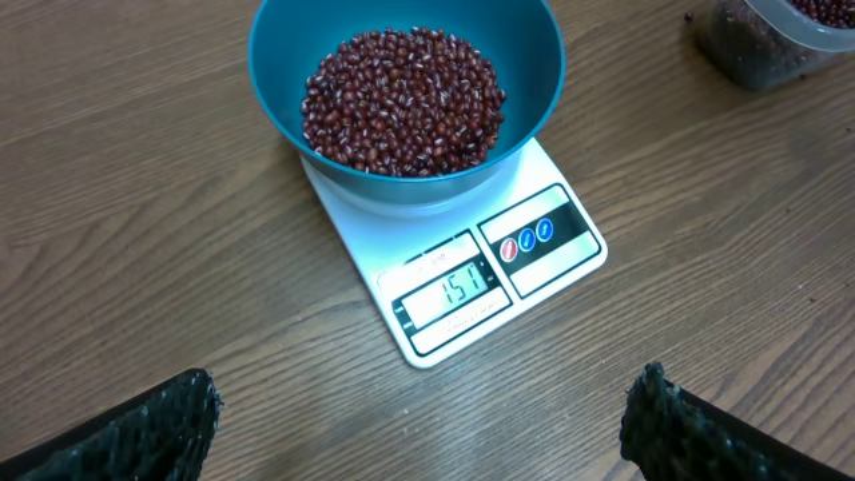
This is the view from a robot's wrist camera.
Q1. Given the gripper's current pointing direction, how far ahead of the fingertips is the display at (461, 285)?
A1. 159 mm

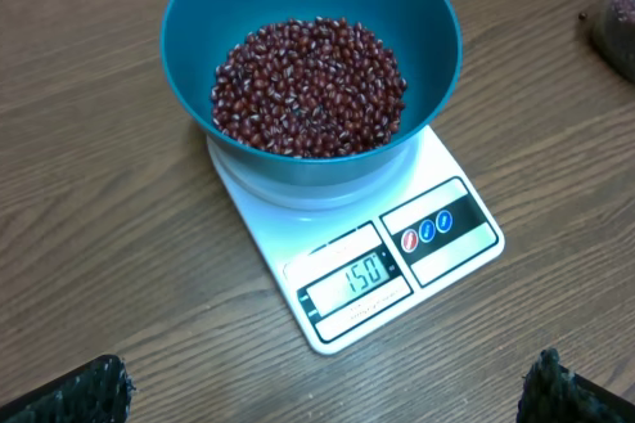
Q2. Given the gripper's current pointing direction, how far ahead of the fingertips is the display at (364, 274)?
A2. 159 mm

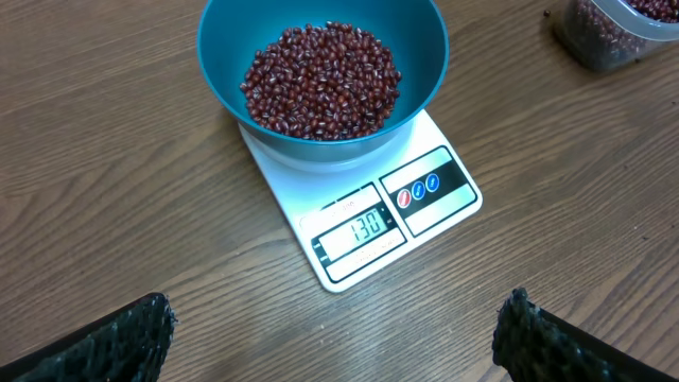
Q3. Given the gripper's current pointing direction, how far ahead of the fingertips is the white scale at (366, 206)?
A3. 170 mm

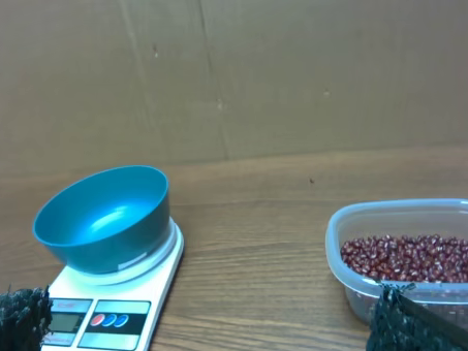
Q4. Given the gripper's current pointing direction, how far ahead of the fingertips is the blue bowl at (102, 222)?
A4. 337 mm

